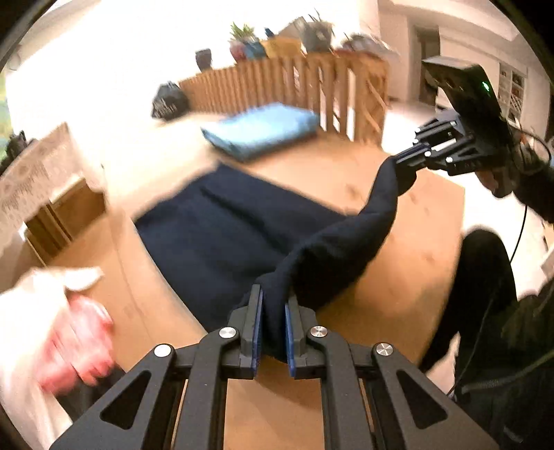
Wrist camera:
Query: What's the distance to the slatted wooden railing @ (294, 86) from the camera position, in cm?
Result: about 60.8 cm
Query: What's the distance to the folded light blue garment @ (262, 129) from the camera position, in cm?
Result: about 53.8 cm
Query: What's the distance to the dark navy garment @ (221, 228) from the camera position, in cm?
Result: about 32.9 cm
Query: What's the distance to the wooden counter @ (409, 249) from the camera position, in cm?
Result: about 27.0 cm
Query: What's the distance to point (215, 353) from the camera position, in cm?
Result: about 6.3 cm
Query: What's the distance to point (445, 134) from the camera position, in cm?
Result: about 12.5 cm
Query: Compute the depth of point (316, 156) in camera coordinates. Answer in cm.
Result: about 48.3 cm
